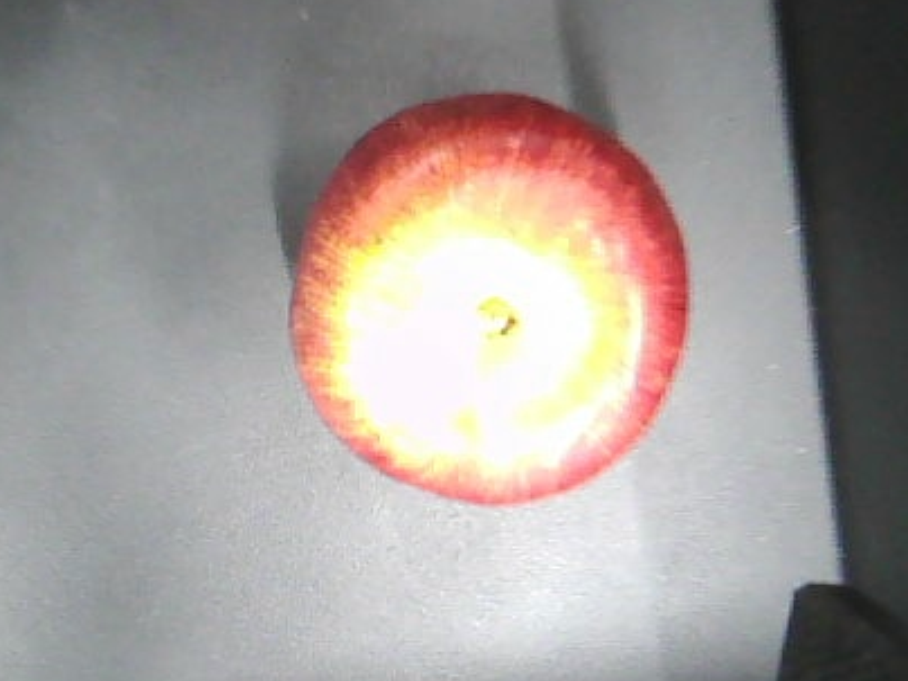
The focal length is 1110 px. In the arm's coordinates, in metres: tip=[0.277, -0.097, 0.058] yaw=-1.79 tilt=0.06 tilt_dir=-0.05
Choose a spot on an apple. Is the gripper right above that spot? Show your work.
Apple: pixel (488, 295)
Where the gripper would land: (399, 412)
Gap right in the image ≈ 0.015 m
Gap up in the image ≈ 0.022 m
Image right, in the arm's axes = (cos(yaw), sin(yaw)) = (cos(-1.79), sin(-1.79)) = (-0.217, -0.976)
Image up, in the arm's axes = (-sin(yaw), cos(yaw)) = (0.976, -0.217)
Move = gap right × image right + gap up × image up = 0.015 × (-0.217, -0.976) + 0.022 × (0.976, -0.217) = (0.018, -0.019) m
New position = tip + move = (0.277, -0.097) + (0.018, -0.019) = (0.295, -0.116) m
Distance to move = √(0.018² + (-0.019)²) = 0.026 m
Lined up (within 0.02 m)? 0.026 ≥ 0.02, so no
